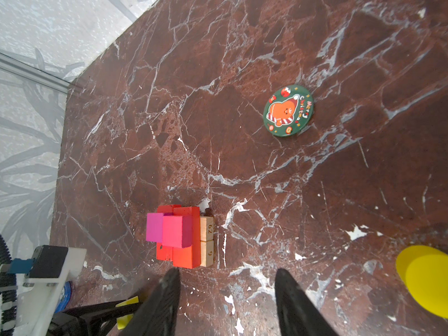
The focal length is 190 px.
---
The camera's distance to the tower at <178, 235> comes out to 0.194 meters.
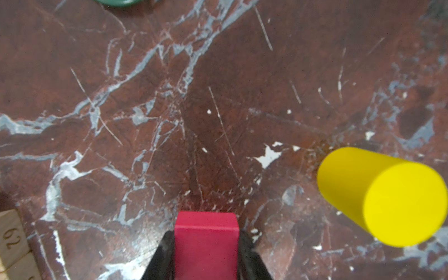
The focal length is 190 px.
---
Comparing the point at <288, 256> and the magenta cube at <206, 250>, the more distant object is the point at <288, 256>.
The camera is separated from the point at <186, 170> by 0.099 meters.
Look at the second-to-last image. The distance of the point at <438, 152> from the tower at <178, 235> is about 0.218 meters.
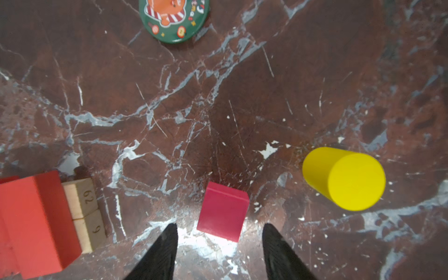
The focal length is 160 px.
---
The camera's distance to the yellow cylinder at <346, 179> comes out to 0.086 meters.
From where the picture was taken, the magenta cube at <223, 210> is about 0.107 meters away.
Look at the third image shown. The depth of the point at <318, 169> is 0.097 meters.
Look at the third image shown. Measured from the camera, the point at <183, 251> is 0.127 meters away.
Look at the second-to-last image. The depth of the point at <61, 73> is 0.086 meters.
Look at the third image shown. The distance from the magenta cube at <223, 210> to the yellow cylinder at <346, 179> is 0.074 meters.
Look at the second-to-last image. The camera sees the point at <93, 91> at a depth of 0.089 meters.
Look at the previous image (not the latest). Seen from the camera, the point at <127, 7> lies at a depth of 0.085 meters.
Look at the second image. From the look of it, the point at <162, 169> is 0.098 meters from the camera.
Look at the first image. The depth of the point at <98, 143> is 0.426 meters.
